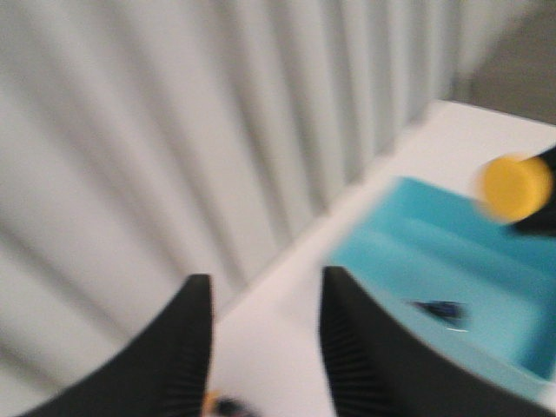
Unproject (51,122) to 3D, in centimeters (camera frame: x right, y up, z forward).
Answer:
(-22.4, 6.6, 42.4)

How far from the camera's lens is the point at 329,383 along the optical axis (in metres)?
0.108

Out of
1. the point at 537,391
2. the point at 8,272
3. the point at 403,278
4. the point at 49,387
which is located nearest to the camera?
the point at 8,272

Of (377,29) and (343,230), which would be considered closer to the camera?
(377,29)

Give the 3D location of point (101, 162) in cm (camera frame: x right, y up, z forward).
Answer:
(-20.2, 3.1, 48.8)

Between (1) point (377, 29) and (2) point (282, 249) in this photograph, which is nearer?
(1) point (377, 29)

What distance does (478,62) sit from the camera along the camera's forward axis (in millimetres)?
1069

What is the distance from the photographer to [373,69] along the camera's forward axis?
775 mm

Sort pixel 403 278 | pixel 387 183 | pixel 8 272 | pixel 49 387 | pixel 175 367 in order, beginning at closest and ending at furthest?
pixel 175 367 < pixel 8 272 < pixel 49 387 < pixel 403 278 < pixel 387 183

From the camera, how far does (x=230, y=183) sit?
62.9 centimetres

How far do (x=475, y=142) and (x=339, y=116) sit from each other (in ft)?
1.223

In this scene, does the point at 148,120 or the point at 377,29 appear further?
the point at 377,29

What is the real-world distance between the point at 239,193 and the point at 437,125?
1.912ft

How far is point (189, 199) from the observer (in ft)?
1.930

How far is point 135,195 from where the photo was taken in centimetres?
53.7

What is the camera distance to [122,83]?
1.492 ft

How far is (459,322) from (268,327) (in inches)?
11.91

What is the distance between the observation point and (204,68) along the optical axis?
507 millimetres

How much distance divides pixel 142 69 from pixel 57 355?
37.4 centimetres

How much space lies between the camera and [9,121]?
0.385 m

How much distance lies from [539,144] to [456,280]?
38.9cm

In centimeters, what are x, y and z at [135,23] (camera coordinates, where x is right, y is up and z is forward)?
(-15.0, 17.4, 45.0)

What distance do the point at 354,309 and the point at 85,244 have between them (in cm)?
47.2
